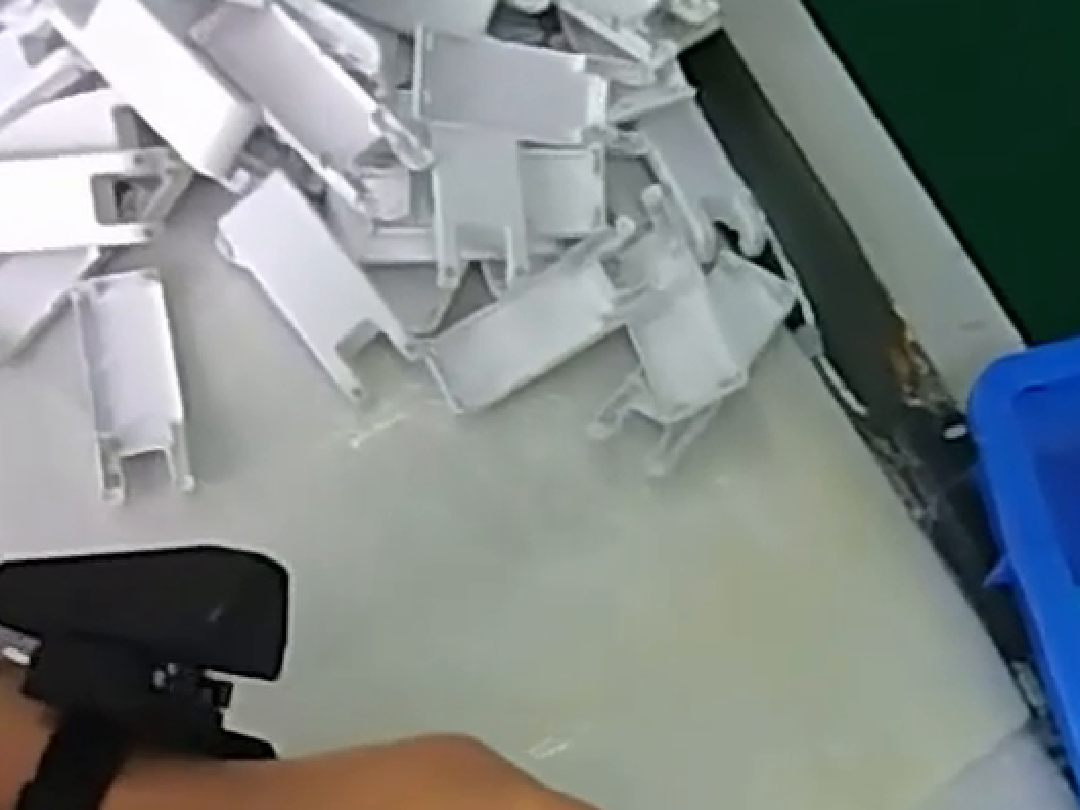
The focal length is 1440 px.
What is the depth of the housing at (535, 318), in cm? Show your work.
Opposite edges: (434, 382), (615, 268)
Actual size ≈ 9.1 cm
Size in pixels = sqrt((615 - 434)^2 + (382 - 268)^2) = 214 px
Distance = focal length * actual size / size in pixels = 1440 * 9.1 / 214 = 61.2 cm
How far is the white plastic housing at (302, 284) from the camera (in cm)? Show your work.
Opposite edges: (258, 180), (404, 354)
Actual size ≈ 9.7 cm
Size in pixels = sqrt((404 - 258)^2 + (354 - 180)^2) = 227 px
Distance = focal length * actual size / size in pixels = 1440 * 9.7 / 227 = 61.5 cm
